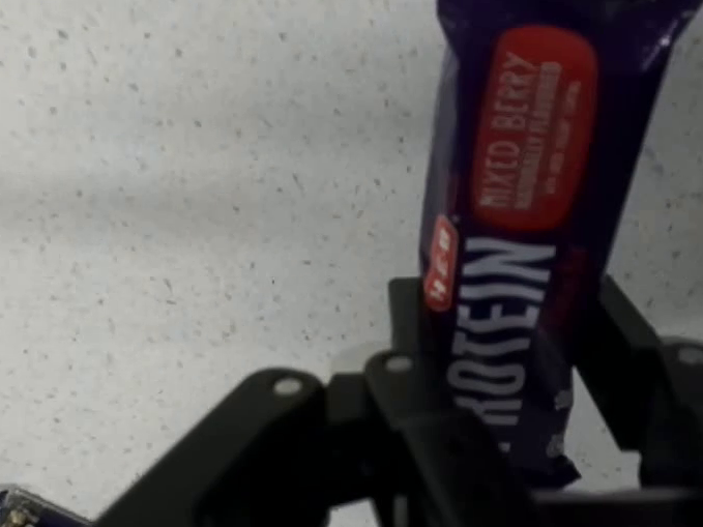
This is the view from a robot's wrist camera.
Depth reading at the point at (240,90)? Roughly is fine.
26 cm

depth of the candy bar at (534,127)
Roughly is fine.
12 cm

What depth does the camera see the point at (265,80) at? Roughly is fine.
26 cm

What's the as-the-crow-flies distance from the point at (265,80) to the candy bar at (534,127)? Roughly is fine.
16 cm

Which has the lower depth value, the point at (587,37) or the point at (207,142)?
the point at (587,37)

Find the distance between the point at (587,37) and the point at (148,333). Roughly is fine.
25 cm

Which has the lower depth value, the point at (66,113) or the point at (148,333)?
the point at (66,113)

Can you tell how far the point at (507,188) is from the camera? Roughly is fine.
13 cm

